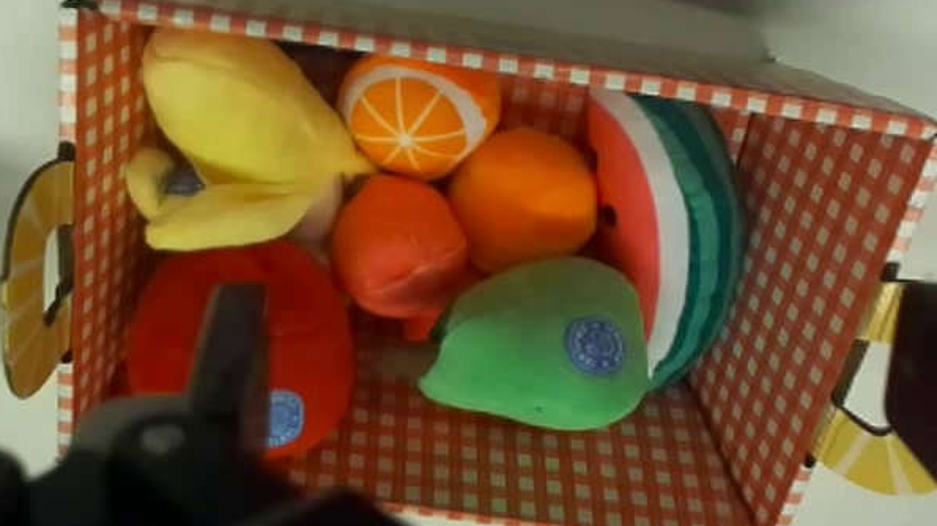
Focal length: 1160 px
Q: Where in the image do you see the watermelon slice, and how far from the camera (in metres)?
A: (684, 229), 0.40 m
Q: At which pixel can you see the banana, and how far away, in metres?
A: (243, 131), 0.38 m
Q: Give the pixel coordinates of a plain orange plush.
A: (525, 197)
